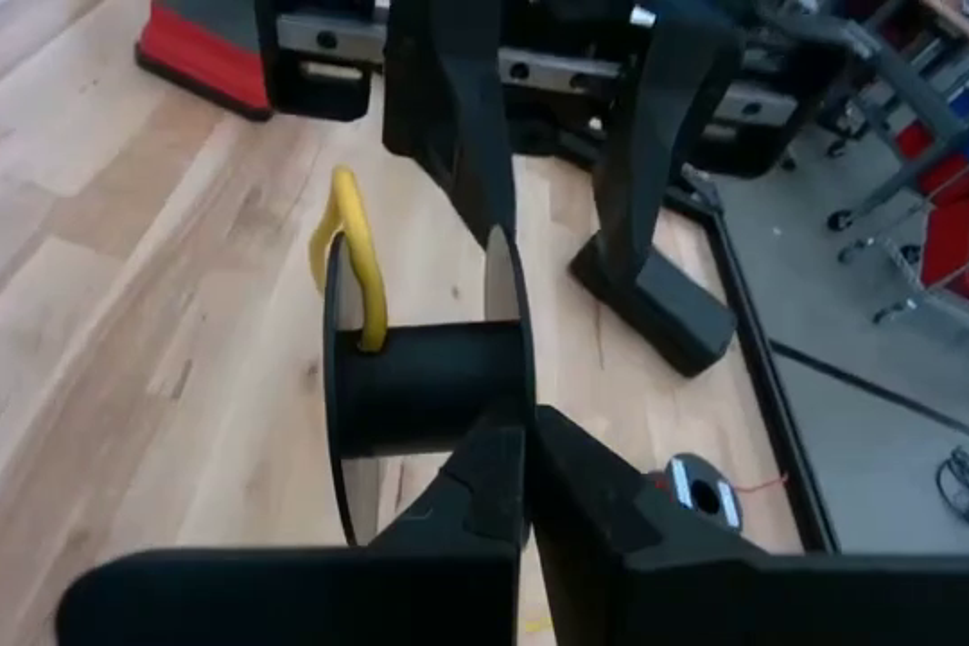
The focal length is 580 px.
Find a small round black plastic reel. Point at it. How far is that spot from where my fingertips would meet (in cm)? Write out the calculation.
Where the fingertips would meet: pixel (528, 425), depth ~ 10.9 cm
Small round black plastic reel: pixel (702, 490), depth ~ 40.9 cm
Ahead = object depth - fingertip depth = 40.9 - 10.9 = 30.0 cm
Right of the fingertips ~ 15.2 cm
Down from the fingertips ~ 9.8 cm
Straight-line distance = sqrt(ahead**2 + right**2 + down**2) = sqrt(30.0**2 + 15.2**2 + 9.8**2) = 35.0 cm
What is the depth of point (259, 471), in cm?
31.7
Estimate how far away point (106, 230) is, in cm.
36.3
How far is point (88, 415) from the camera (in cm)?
29.6
